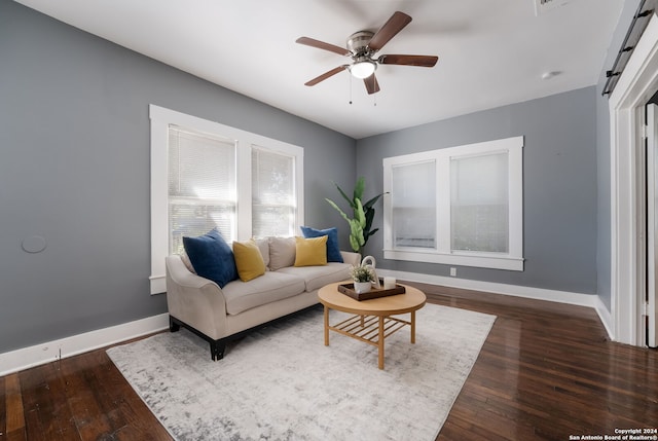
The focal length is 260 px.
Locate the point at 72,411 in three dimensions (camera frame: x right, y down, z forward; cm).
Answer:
(-148, 110, 151)

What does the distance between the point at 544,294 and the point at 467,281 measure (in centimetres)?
93

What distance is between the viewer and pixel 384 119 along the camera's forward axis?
4340mm

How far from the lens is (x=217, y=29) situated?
7.31 feet

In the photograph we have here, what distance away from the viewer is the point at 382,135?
5.05 metres

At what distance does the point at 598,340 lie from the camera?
232 cm

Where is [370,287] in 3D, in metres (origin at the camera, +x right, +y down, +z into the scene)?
(0.36, 0.57, 2.24)

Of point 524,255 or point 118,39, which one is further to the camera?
point 524,255

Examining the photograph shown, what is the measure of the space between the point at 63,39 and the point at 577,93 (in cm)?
541

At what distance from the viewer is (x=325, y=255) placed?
11.3ft

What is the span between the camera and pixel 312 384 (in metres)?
1.73

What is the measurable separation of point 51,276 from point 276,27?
2.70 m

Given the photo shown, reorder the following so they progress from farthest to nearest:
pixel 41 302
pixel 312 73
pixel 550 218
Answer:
pixel 550 218
pixel 312 73
pixel 41 302

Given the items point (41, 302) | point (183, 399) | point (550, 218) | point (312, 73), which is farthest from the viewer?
point (550, 218)

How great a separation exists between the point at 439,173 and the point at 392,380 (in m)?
3.48

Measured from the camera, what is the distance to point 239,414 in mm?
1479

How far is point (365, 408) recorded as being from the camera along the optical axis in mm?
1509

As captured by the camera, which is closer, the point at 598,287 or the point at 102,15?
the point at 102,15

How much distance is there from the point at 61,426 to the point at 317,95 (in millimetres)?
3646

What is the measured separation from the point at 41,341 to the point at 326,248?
2749mm

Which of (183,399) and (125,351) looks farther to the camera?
(125,351)

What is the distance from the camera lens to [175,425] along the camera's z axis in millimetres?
1398

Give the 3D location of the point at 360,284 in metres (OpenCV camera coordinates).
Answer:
(0.26, 0.53, 2.19)
